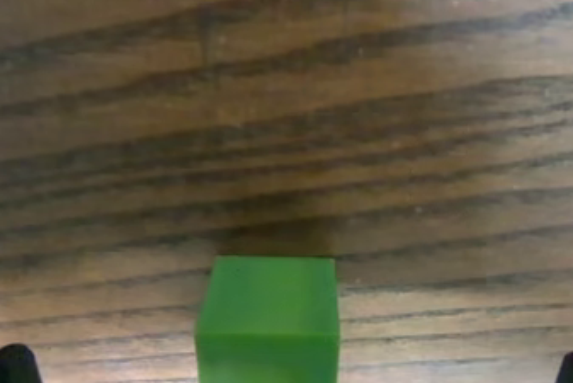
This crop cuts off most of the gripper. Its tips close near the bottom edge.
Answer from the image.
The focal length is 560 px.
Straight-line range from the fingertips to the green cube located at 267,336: 1.1cm.
